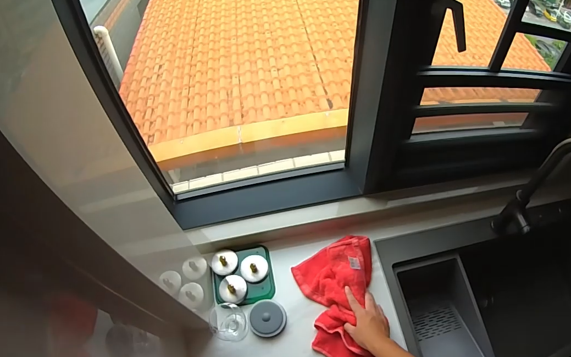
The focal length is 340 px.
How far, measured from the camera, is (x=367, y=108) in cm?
65.1

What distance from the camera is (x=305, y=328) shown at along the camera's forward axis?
2.336ft

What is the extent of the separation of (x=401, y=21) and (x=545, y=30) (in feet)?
1.228

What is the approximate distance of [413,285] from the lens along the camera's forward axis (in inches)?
38.47

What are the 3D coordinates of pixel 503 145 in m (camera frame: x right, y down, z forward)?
(0.601, -0.113, 0.803)

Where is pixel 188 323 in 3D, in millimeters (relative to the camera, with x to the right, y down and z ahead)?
(-217, 295, 650)

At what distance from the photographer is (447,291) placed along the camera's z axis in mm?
905

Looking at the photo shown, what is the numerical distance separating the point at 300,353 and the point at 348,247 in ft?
0.889

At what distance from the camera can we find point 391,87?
55.8 cm

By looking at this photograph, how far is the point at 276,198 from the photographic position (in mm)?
871

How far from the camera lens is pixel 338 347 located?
2.174ft

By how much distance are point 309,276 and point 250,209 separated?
0.749 feet

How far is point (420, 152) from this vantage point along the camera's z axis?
0.773m

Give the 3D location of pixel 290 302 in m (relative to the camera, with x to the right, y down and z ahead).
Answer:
(0.007, 0.289, 0.758)

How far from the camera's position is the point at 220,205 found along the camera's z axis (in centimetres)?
87.5
